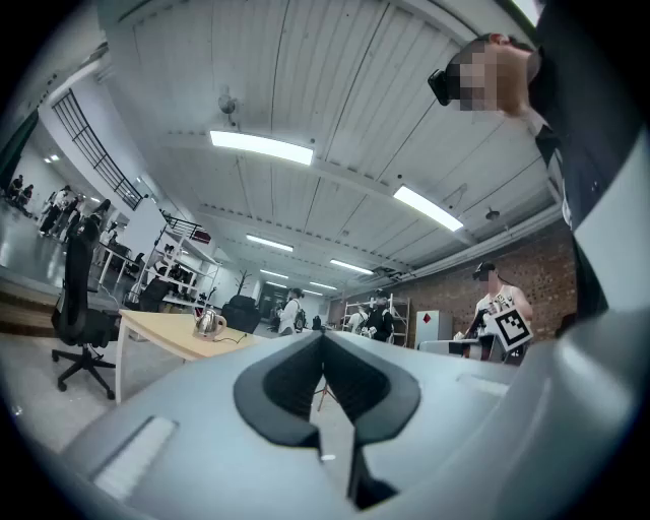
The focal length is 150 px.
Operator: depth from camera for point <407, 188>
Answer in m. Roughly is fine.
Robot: 1.06m
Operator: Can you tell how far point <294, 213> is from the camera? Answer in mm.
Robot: 2063mm
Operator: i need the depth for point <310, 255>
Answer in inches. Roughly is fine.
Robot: 133in
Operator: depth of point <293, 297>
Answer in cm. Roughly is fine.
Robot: 225cm
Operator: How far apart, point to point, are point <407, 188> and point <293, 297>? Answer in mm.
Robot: 1981mm
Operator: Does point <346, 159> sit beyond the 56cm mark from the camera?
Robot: yes
